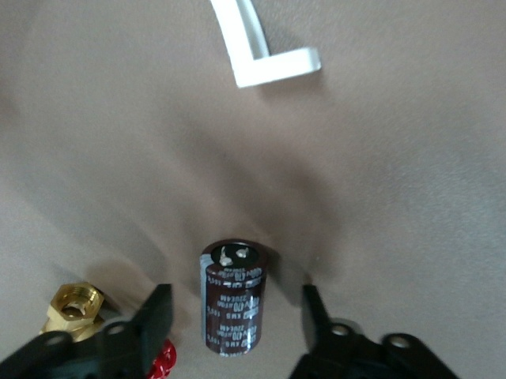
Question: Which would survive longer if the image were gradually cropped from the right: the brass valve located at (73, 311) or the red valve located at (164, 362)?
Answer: the brass valve

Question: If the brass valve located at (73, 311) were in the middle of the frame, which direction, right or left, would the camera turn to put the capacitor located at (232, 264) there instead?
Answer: right

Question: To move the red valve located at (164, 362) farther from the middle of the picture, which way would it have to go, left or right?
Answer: left

